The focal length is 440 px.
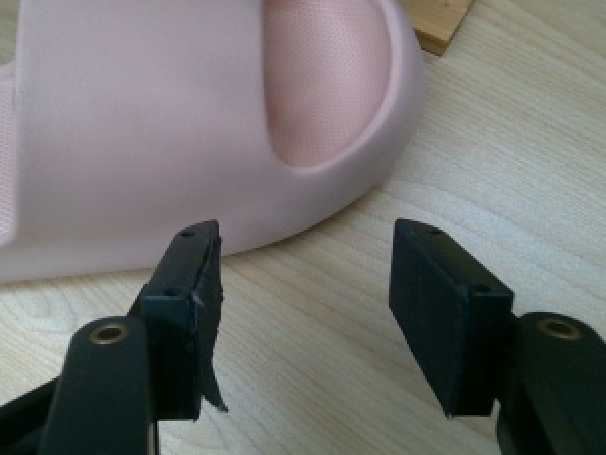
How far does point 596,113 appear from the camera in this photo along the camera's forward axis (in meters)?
0.188

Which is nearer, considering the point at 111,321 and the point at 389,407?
the point at 111,321

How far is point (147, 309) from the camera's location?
7.1 cm

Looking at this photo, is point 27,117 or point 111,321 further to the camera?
point 27,117

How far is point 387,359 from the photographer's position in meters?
0.162

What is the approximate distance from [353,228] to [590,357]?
116mm

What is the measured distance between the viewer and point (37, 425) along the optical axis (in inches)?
2.42

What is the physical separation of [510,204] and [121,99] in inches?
5.81

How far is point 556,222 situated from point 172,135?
0.481 feet

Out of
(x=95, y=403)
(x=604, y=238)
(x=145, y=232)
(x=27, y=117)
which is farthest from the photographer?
(x=604, y=238)

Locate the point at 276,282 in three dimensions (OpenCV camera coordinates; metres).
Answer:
(-0.011, 0.022, 0.172)

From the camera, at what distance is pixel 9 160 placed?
0.164 m

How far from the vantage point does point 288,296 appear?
0.559ft

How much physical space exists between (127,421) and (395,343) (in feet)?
0.417

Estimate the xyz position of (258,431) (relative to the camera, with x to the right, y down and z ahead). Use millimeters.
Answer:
(-16, 73, 156)

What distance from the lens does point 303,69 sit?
0.574ft

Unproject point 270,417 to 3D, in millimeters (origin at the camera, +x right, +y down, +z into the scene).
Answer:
(-12, 69, 158)

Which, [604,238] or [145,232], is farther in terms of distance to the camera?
[604,238]

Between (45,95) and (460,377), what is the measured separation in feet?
0.398

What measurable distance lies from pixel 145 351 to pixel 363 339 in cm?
11.3

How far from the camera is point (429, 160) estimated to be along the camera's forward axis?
7.29 inches

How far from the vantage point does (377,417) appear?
157 mm

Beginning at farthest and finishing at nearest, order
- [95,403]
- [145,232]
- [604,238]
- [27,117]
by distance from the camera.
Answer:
[604,238], [145,232], [27,117], [95,403]
